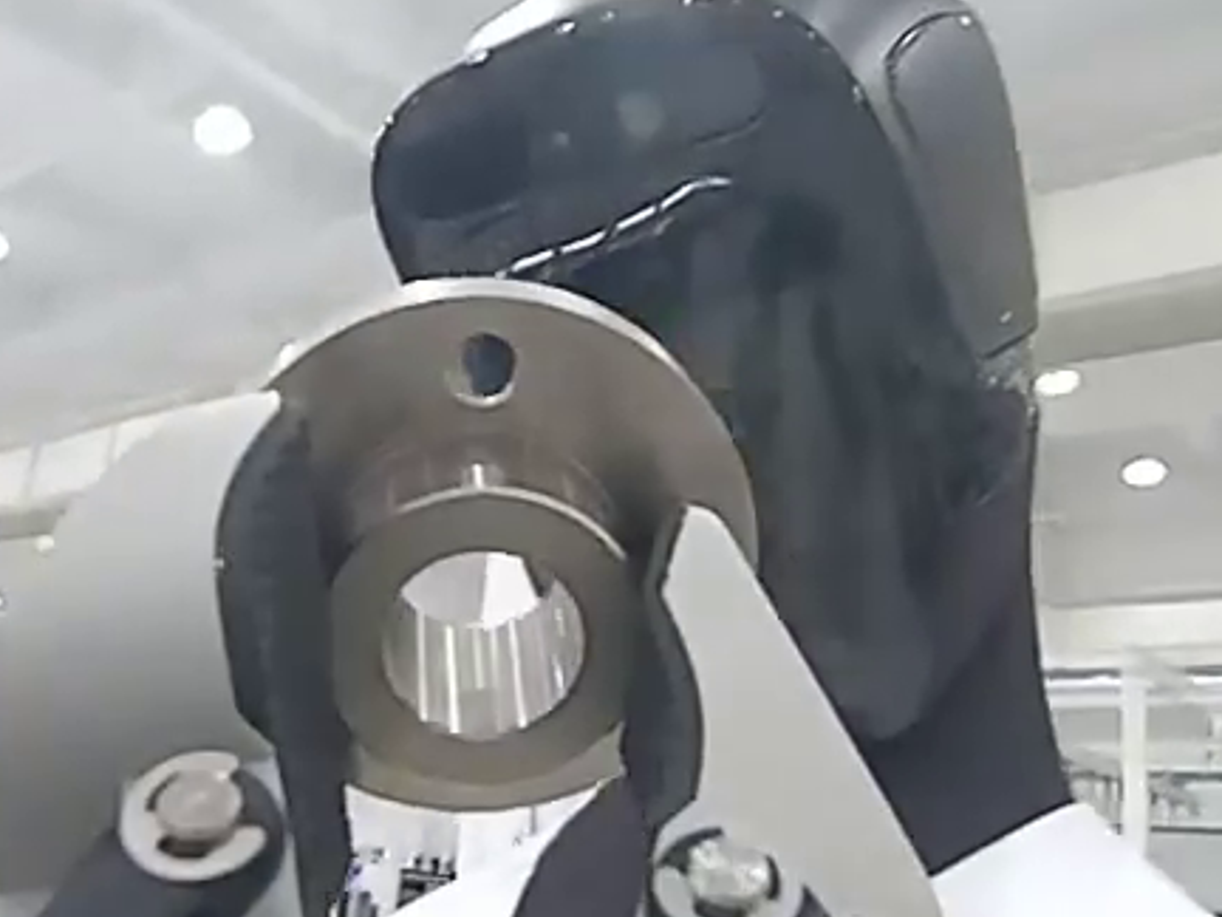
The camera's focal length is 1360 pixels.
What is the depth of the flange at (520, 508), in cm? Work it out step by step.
Physical size ≈ 5.4 cm
Endpoints: (465, 281), (588, 785)
Size in pixels = √((588 − 465)² + (785 − 281)²) = 519 px
Distance from the camera = focal length × physical size / size in pixels = 1360 × 5.4 / 519 = 14.2 cm
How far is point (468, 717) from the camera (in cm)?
14.1
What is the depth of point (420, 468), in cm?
13.3
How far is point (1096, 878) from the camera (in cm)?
33.4
